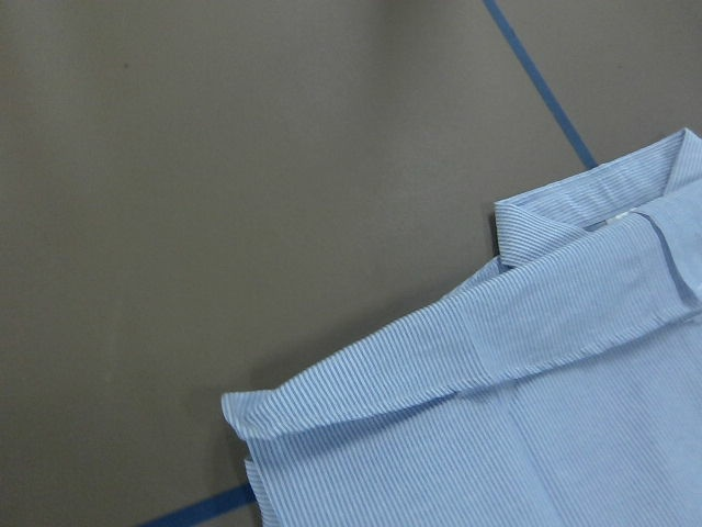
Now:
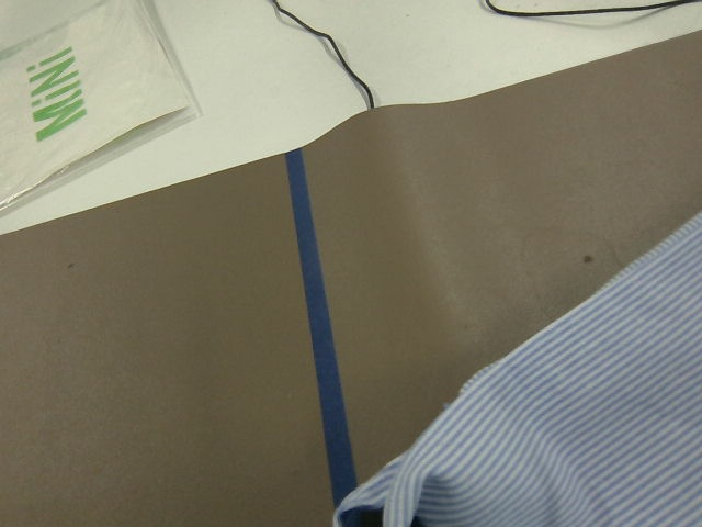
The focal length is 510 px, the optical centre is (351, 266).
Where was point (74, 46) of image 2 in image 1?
out of view
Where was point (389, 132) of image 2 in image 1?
out of view
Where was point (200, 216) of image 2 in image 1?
out of view
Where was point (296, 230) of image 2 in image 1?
out of view
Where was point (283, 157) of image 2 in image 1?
out of view
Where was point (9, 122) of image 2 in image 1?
out of view
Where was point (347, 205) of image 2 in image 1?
out of view
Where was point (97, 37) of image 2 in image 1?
out of view
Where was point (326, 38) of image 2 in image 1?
out of view
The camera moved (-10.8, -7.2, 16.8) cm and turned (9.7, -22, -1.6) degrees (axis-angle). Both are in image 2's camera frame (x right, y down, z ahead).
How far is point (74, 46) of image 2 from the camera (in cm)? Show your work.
In image 1: out of view, so can't triangulate
Estimated depth ≈ 61.5 cm
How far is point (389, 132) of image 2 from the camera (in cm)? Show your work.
In image 1: out of view, so can't triangulate
Estimated depth ≈ 28.3 cm
